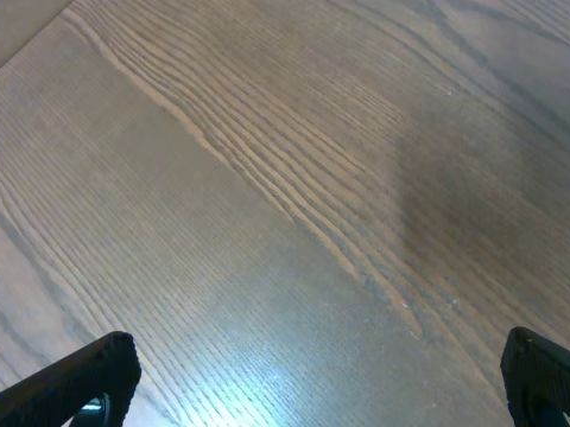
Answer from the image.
Out of the spot at pixel <426, 342> and the spot at pixel <80, 205>, closest to the camera is the spot at pixel <426, 342>.
Out of the spot at pixel <454, 301> and the spot at pixel <268, 69>, closest to the camera is the spot at pixel <454, 301>.
Seen from the camera, the spot at pixel <496, 229> lies at a depth of 30.3 cm.
In the real scene, the spot at pixel <80, 205> and the spot at pixel <426, 342> are separated by 33.3 cm, point to point.
Seen from the camera, the spot at pixel <240, 280> lies at a depth of 33.1 cm.
The distance separating the spot at pixel <240, 280> and the spot at pixel <454, 301> is roughly 17.5 cm.
